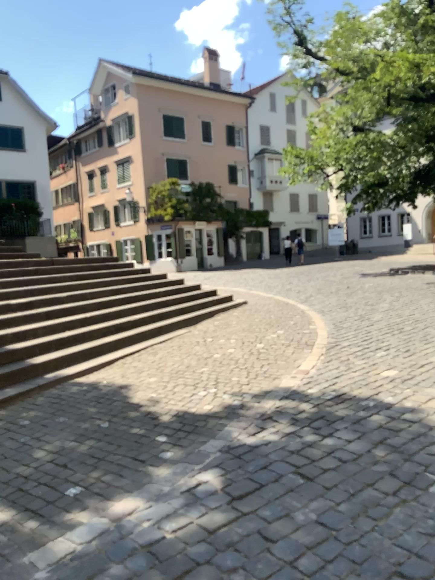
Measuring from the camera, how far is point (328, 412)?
4070mm

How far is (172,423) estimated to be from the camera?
402 centimetres

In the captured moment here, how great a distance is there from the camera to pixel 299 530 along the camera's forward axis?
2.45m

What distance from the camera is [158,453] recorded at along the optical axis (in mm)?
3500

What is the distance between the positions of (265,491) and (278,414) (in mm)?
1277

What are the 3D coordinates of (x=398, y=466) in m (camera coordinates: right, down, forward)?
(1.14, 1.13, 3.04)

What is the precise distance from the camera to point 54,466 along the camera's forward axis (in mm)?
3340

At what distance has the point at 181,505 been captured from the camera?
2.77 m

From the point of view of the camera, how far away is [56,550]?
95.2 inches

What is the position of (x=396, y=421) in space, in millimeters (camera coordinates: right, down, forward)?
(1404, 1050, 3781)

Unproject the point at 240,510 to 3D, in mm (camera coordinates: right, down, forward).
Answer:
(121, 1233, 2670)

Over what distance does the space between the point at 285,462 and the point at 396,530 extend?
936 millimetres

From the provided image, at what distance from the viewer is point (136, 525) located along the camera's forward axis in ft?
8.55

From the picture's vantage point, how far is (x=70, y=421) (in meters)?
4.12
